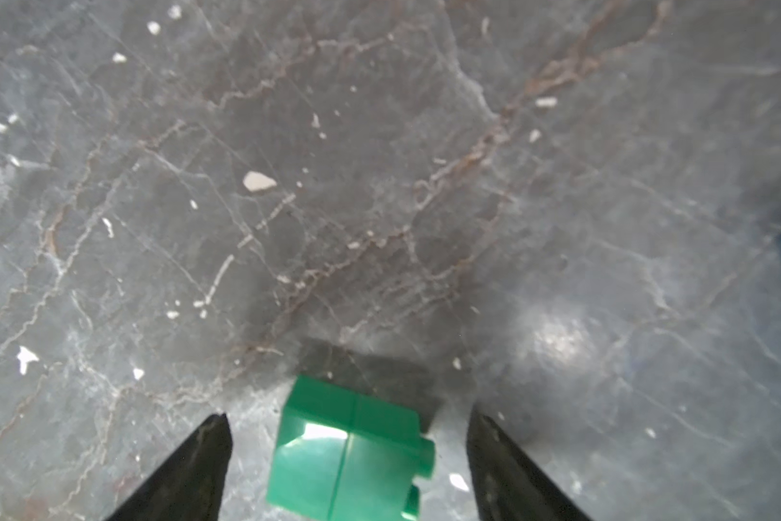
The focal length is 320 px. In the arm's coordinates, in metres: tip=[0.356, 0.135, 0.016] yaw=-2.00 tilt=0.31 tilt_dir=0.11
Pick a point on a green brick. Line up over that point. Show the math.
Green brick: at (346, 456)
Where the gripper would land: (354, 429)
Gap right in the picture ≈ -0.001 m
Gap up in the picture ≈ -0.003 m
Picture right, in the arm's axes = (cos(yaw), sin(yaw)) = (cos(-2.00), sin(-2.00)) = (-0.416, -0.909)
Picture up, in the arm's axes = (-sin(yaw), cos(yaw)) = (0.909, -0.416)
Move = gap right × picture right + gap up × picture up = -0.001 × (-0.416, -0.909) + (-0.003) × (0.909, -0.416) = (-0.002, 0.002) m
Target = tip + move = (0.356, 0.135) + (-0.002, 0.002) = (0.354, 0.137) m
Distance to move = √((-0.002)² + 0.002²) = 0.003 m
Lined up already (within 0.02 m)? 0.003 < 0.02, so yes
